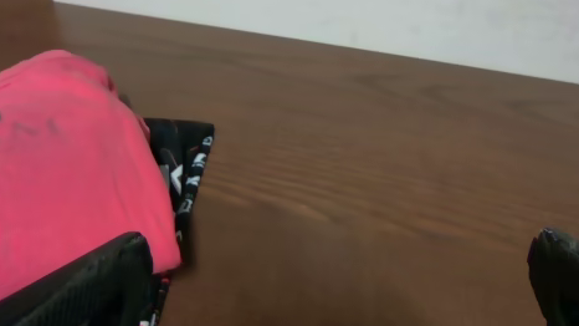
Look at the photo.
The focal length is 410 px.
With columns numbered from the left edge, is the column shift that would bring the black printed garment seen at 183,138 to the centre positive or negative?
A) negative
B) positive
=> B)
Suppose the red garment seen at 54,184 gets nudged to the right in the picture; would it end up more centred?
A) yes
B) no
=> A)
To drag the black printed garment seen at 183,138 toward the centre of the photo, which way should it be pulled, right or left?
A) left
B) right
=> B)
